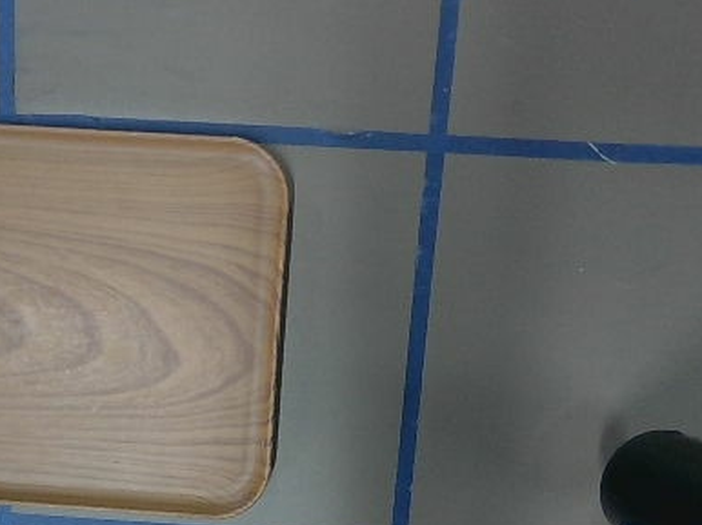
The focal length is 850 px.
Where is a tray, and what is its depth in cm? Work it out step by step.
Pixel: (8, 313)
Edge pixels: (0, 497), (22, 128)
Size in pixels = sqrt((22 - 0)^2 + (497 - 128)^2) = 370 px
Real size ≈ 22.0 cm
Distance = focal length * real size / size in pixels = 850 * 22.0 / 370 = 50.5 cm
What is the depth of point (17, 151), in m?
0.48
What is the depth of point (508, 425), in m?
0.50
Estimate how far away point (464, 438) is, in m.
0.50
